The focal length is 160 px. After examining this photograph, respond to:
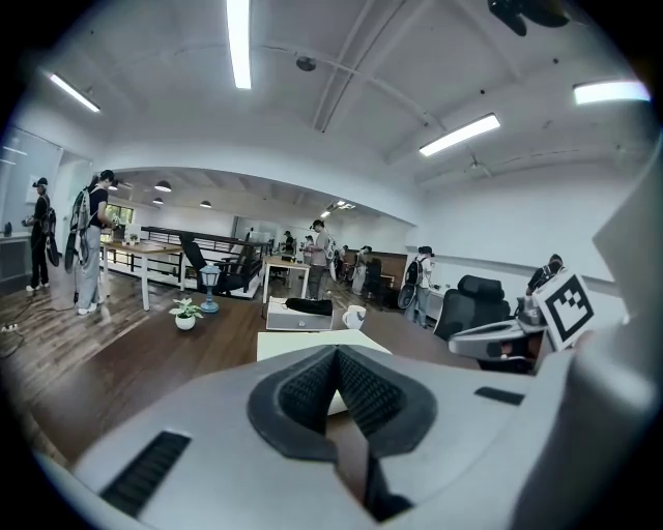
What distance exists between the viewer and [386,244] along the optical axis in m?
4.439

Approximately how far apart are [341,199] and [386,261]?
237.7 cm

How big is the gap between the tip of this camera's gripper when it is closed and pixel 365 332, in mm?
588

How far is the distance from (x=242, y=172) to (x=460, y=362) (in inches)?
131.36

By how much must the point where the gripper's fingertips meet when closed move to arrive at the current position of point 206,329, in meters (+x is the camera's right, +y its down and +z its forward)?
(-0.415, 0.150, 0.292)

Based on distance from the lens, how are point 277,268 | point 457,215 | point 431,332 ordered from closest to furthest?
1. point 431,332
2. point 457,215
3. point 277,268

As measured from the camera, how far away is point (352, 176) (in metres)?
2.799

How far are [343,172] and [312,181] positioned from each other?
66.2 cm

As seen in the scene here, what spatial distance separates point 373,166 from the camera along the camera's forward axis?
9.562 feet

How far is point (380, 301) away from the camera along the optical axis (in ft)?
11.939

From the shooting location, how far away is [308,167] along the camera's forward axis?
252.5cm

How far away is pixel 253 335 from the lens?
455 millimetres

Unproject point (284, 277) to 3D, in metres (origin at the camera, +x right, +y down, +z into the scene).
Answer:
(-1.382, 0.317, 4.309)

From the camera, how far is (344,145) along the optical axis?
8.766ft

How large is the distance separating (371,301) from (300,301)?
11.370ft

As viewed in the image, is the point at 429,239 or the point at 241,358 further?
the point at 429,239

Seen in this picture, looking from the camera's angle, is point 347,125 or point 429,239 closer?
point 347,125

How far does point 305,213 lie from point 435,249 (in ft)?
13.167

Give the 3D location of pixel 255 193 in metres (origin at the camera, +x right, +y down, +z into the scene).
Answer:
(-2.470, -2.359, 4.391)

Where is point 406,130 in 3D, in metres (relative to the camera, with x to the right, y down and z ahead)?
(1.292, -2.395, 2.064)

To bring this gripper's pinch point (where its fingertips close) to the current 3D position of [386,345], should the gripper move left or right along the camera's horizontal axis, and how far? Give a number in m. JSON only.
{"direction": "right", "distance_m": 0.202}

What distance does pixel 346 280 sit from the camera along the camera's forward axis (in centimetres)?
484.7

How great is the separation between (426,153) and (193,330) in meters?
3.084

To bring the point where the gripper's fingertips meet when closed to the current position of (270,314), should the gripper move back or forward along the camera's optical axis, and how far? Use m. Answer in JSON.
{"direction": "forward", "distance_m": 0.398}

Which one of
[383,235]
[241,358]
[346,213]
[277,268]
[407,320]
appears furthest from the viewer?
[346,213]

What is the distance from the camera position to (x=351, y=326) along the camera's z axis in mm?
634

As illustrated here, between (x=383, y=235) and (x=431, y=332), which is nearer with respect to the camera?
(x=431, y=332)
